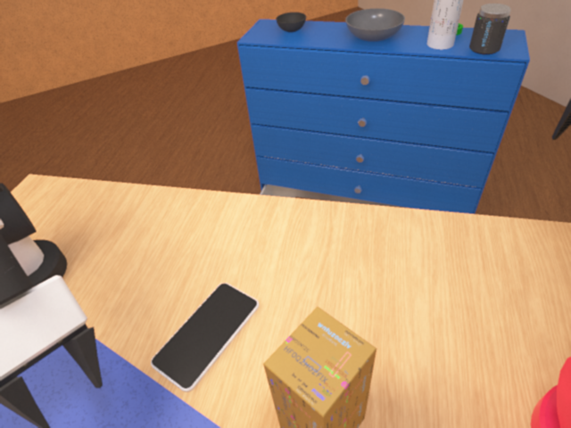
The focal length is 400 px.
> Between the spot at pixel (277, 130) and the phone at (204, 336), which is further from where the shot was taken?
The spot at pixel (277, 130) is further away.
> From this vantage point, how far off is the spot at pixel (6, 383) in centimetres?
Close to 36 centimetres.
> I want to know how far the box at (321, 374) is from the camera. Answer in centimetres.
Its depth is about 34 centimetres.
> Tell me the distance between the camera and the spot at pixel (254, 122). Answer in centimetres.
Estimated at 152 centimetres.
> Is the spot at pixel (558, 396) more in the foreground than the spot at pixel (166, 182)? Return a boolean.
True
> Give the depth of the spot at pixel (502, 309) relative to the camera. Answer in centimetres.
56 centimetres.
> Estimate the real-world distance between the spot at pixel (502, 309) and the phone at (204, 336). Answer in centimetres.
Just about 42 centimetres.
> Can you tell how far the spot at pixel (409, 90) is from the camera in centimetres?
About 124 centimetres from the camera.
